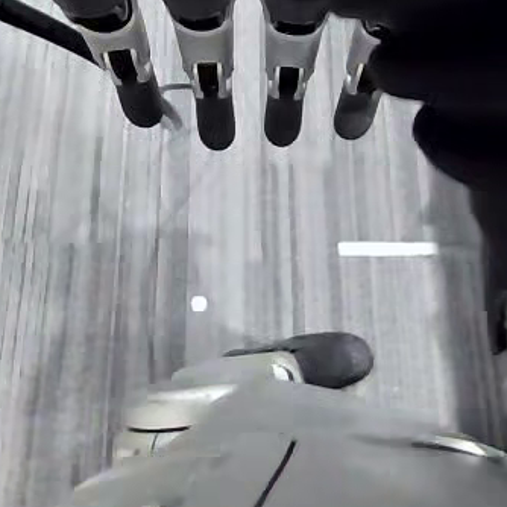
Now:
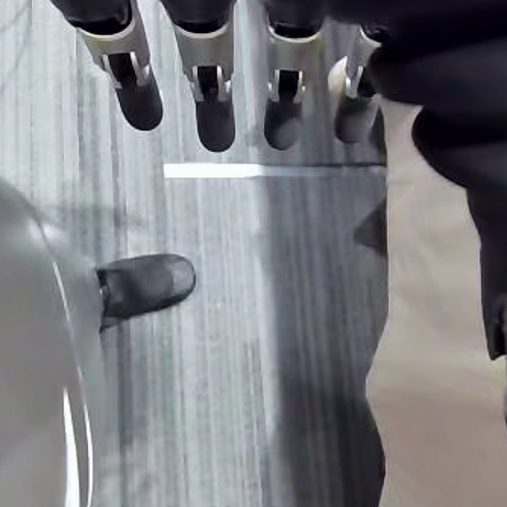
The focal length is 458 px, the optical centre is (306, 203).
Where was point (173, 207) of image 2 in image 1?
[348, 286]
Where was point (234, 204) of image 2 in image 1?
[409, 283]
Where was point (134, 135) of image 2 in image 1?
[310, 216]
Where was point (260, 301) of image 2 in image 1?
[439, 388]
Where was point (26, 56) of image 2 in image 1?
hidden
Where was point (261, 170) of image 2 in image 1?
[437, 249]
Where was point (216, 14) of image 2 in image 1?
on the gripper
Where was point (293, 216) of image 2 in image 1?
[469, 296]
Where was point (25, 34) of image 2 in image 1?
hidden
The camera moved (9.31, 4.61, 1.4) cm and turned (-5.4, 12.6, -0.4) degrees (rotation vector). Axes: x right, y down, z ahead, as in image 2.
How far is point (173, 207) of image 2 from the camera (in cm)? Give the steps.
In image 1: (348, 286)
Lens distortion: small
Without the rotation = (348, 286) rotated by (5.4, -12.6, 0.4) degrees = (246, 242)
Shift in x = 246 − 173 = 73 px
Pixels from centre = 246 − 306 = -60 px
Depth = (focal length × move right − pixels from centre × move ahead) / shift = (458 × 9.31 − (-60) × 1.4) / 73 = (4263.98 − (-84)) / 73 = 4347.98 / 73 = 59.6 cm
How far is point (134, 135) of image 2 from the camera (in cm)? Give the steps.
In image 1: (310, 216)
Lens distortion: small
Without the rotation = (310, 216) rotated by (5.4, -12.6, 0.4) degrees = (208, 172)
Shift in x = 208 − 134 = 74 px
Pixels from centre = 208 − 306 = -98 px
Depth = (focal length × move right − pixels from centre × move ahead) / shift = (458 × 9.31 − (-98) × 1.4) / 74 = (4263.98 − (-137.2)) / 74 = 4401.18 / 74 = 59.5 cm
